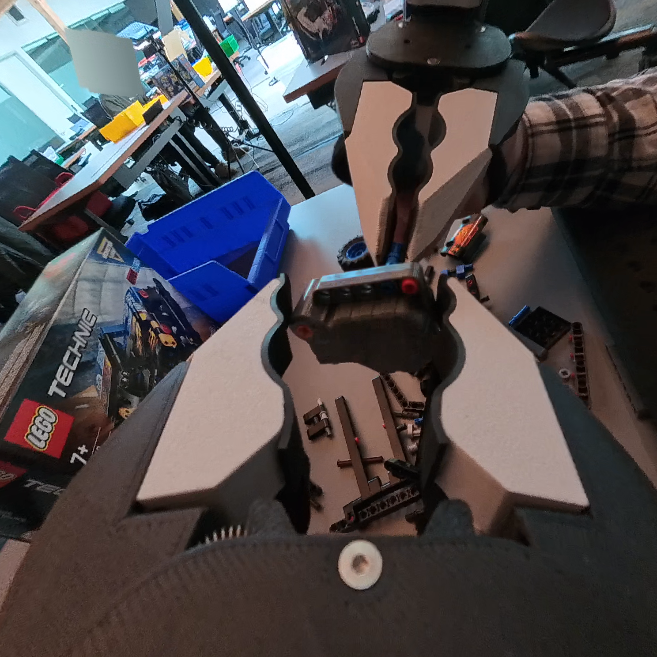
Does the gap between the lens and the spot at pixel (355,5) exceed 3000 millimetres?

no

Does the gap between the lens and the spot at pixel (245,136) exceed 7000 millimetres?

no

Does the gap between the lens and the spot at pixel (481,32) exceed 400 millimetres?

no

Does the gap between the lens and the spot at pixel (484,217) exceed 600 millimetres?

no

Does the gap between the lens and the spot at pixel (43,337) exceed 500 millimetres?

no

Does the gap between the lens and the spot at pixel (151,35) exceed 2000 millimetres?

yes

